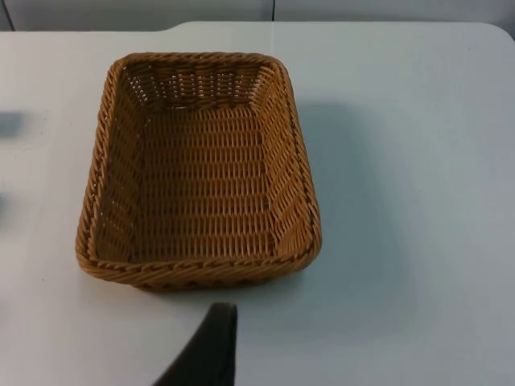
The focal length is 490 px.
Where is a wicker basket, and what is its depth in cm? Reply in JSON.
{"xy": [199, 200], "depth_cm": 49.5}
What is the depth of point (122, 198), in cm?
45.9
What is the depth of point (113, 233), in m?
0.425
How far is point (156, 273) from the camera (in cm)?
37.5
